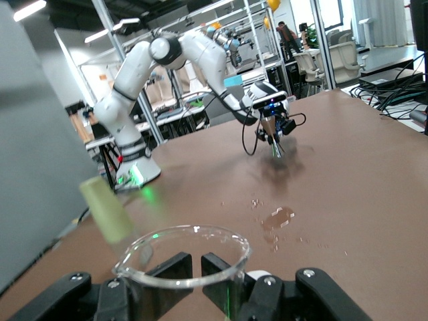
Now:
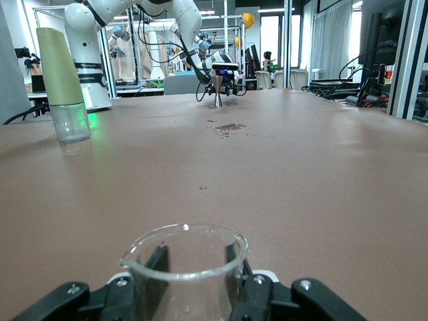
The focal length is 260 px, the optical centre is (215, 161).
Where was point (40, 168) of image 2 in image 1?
out of view
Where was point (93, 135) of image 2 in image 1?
hidden
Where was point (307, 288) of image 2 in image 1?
on the gripper
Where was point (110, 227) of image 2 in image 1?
out of view
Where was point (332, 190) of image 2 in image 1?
out of view
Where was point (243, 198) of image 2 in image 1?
out of view
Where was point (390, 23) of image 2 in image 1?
out of view
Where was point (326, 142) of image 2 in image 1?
[393, 259]
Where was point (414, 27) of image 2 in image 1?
out of view
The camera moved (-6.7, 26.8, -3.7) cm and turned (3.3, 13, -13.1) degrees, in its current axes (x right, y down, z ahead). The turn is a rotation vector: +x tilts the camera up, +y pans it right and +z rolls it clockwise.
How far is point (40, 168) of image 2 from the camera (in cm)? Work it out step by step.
Same point in image 1: out of view, so can't triangulate
Depth ≈ 42.3 cm
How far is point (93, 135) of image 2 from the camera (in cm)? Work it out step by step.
Same point in image 1: hidden, so can't triangulate
Depth ≈ 64.4 cm
